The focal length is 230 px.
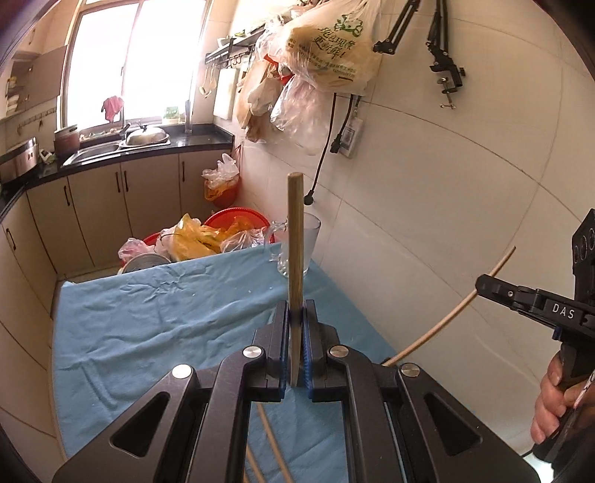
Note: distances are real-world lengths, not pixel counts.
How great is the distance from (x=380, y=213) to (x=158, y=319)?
0.57m

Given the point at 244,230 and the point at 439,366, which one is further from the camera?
the point at 244,230

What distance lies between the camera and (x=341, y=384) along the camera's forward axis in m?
0.07

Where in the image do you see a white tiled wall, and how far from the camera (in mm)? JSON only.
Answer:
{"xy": [446, 222], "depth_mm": 411}

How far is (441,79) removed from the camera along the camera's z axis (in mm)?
298

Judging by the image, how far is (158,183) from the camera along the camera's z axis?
1.15 m

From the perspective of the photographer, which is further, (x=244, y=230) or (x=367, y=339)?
(x=244, y=230)

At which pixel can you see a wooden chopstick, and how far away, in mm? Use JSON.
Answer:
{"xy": [295, 237], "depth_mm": 98}

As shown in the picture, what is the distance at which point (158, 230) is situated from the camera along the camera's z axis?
1318 mm

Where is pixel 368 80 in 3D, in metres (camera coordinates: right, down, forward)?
(0.175, -0.402, 0.417)

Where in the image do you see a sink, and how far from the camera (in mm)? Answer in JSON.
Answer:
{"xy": [111, 148], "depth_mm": 988}

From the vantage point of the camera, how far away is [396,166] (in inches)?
18.97

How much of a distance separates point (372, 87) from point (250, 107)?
1.676 feet

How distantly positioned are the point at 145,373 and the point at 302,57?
2.331 ft

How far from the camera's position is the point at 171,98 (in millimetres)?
1276

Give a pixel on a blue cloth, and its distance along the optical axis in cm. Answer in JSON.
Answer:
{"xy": [148, 316], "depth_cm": 38.1}

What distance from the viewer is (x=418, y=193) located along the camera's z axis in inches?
17.87

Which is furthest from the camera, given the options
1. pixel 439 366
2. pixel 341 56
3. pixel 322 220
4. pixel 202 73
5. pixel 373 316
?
pixel 202 73

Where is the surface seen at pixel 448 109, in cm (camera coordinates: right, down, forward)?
(31.6, -28.8, 32.8)

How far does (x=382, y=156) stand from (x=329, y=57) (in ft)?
0.90

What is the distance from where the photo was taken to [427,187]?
1.410 ft
